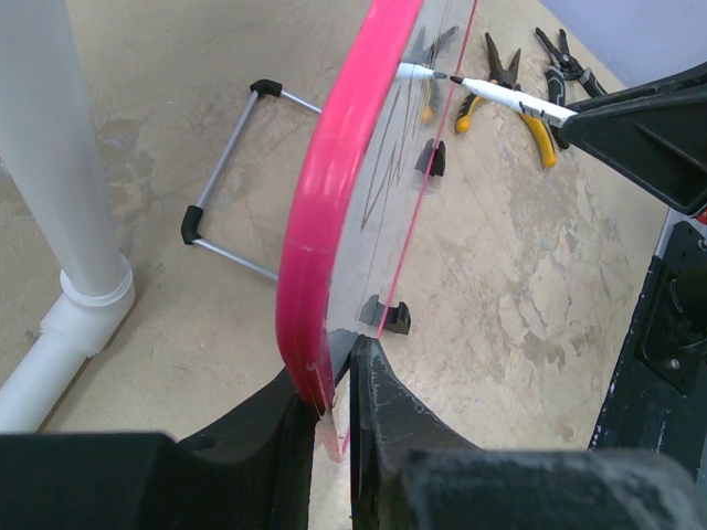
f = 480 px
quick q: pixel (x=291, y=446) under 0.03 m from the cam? nope
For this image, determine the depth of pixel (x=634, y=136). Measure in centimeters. around 24.2 cm
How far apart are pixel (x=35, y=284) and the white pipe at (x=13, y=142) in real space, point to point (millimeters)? around 187 mm
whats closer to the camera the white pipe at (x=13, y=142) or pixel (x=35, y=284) the white pipe at (x=13, y=142)
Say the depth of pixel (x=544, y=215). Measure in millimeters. around 460 mm
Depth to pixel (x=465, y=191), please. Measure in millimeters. around 432 mm
